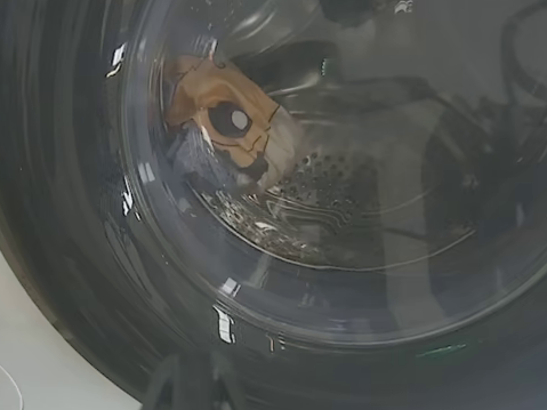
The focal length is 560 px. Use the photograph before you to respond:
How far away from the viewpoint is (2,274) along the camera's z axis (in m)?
0.406

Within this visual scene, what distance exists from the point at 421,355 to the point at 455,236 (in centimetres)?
8.2

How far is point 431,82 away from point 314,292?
166 mm

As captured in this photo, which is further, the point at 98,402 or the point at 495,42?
the point at 98,402

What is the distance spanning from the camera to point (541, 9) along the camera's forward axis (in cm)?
30.6

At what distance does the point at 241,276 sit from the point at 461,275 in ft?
0.495

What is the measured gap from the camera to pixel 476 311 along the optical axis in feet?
1.186

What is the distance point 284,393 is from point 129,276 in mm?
136

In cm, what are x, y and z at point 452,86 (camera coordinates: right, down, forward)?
(10.5, -6.8, 34.6)

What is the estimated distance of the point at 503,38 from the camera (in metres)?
0.323

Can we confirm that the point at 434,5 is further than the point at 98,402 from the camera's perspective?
No

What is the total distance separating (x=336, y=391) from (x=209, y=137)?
0.202 m

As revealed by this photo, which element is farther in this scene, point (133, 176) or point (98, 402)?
point (98, 402)

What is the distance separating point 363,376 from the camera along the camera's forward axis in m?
0.375

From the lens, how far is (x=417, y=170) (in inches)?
14.84

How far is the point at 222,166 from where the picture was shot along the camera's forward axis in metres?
0.427

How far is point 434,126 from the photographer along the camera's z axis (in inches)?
14.21

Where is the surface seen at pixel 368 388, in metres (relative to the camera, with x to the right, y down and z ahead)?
(0.066, 0.127, 0.374)

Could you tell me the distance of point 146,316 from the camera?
0.355 meters

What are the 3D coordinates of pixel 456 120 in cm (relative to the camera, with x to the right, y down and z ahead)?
(10.9, -4.9, 35.1)

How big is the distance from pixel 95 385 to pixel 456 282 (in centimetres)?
30.1
